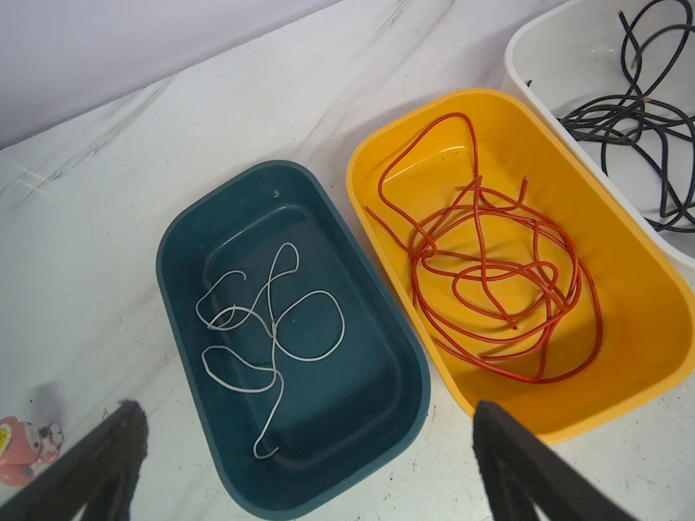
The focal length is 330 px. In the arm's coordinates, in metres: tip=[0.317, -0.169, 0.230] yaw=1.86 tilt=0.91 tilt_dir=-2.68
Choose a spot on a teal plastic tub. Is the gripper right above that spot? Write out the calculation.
Teal plastic tub: at (351, 413)
Spot straight below the gripper: (360, 405)
Error right in the image ≈ -0.008 m
Error up in the image ≈ -0.006 m
Image right, in the arm's axes = (cos(yaw), sin(yaw)) = (cos(1.86), sin(1.86)) = (-0.285, 0.958)
Image up, in the arm's axes = (-sin(yaw), cos(yaw)) = (-0.958, -0.285)
Move = error right × image right + error up × image up = -0.008 × (-0.285, 0.958) + (-0.006) × (-0.958, -0.285) = (0.008, -0.006) m
New position = tip + move = (0.317, -0.169) + (0.008, -0.006) = (0.325, -0.175) m
Distance to move = √(0.008² + (-0.006)²) = 0.010 m
Lined up (within 0.02 m)? 0.010 < 0.02, so yes
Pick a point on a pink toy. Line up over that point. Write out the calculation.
Pink toy: at (19, 447)
Spot straight below the gripper: (360, 405)
Error right in the image ≈ -0.297 m
Error up in the image ≈ -0.030 m
Image right, in the arm's axes = (cos(yaw), sin(yaw)) = (cos(1.86), sin(1.86)) = (-0.285, 0.958)
Image up, in the arm's axes = (-sin(yaw), cos(yaw)) = (-0.958, -0.285)
Move = error right × image right + error up × image up = -0.297 × (-0.285, 0.958) + (-0.030) × (-0.958, -0.285) = (0.113, -0.276) m
New position = tip + move = (0.317, -0.169) + (0.113, -0.276) = (0.430, -0.445) m
Distance to move = √(0.113² + (-0.276)²) = 0.298 m
Lined up to begin with (within 0.02 m)? 0.298 ≥ 0.02, so no
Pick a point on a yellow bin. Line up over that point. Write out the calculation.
Yellow bin: at (652, 320)
Spot straight below the gripper: (360, 405)
Error right in the image ≈ 0.207 m
Error up in the image ≈ 0.049 m
Image right, in the arm's axes = (cos(yaw), sin(yaw)) = (cos(1.86), sin(1.86)) = (-0.285, 0.958)
Image up, in the arm's axes = (-sin(yaw), cos(yaw)) = (-0.958, -0.285)
Move = error right × image right + error up × image up = 0.207 × (-0.285, 0.958) + 0.049 × (-0.958, -0.285) = (-0.106, 0.184) m
New position = tip + move = (0.317, -0.169) + (-0.106, 0.184) = (0.211, 0.015) m
Distance to move = √((-0.106)² + 0.184²) = 0.212 m
Lined up to begin with (within 0.02 m)? 0.212 ≥ 0.02, so no
